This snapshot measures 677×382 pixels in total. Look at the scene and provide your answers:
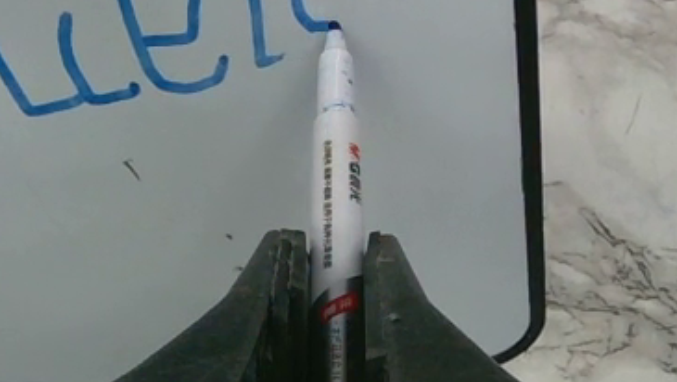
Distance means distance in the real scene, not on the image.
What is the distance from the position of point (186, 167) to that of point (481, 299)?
11.0cm

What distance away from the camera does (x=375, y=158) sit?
21.7cm

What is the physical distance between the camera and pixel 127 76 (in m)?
0.188

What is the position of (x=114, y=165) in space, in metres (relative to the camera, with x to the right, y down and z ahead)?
(-0.056, -0.007, 0.204)

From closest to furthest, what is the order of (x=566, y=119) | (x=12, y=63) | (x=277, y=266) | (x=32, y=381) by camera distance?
(x=277, y=266) → (x=12, y=63) → (x=32, y=381) → (x=566, y=119)

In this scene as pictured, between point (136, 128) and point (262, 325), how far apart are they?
4.54 inches

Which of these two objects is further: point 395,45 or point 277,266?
point 395,45

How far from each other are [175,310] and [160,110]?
0.234 feet

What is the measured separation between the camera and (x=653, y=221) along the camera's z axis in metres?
0.333

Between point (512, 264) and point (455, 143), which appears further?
point (512, 264)

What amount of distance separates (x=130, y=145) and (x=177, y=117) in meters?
0.014

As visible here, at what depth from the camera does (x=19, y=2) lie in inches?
6.81

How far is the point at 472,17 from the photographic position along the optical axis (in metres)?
0.193

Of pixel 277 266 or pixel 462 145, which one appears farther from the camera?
pixel 462 145

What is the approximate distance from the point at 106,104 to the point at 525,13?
10.4 centimetres

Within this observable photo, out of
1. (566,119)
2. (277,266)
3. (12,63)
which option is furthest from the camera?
(566,119)

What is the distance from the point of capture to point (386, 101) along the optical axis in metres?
0.205

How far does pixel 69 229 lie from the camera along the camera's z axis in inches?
8.46

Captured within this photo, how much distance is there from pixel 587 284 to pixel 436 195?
0.128m

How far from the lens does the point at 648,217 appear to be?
0.333 m

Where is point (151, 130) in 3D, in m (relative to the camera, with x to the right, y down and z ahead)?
(-0.046, -0.015, 0.199)

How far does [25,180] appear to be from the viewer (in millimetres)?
203

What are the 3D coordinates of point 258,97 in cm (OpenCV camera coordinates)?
(-2.0, -2.3, 19.8)
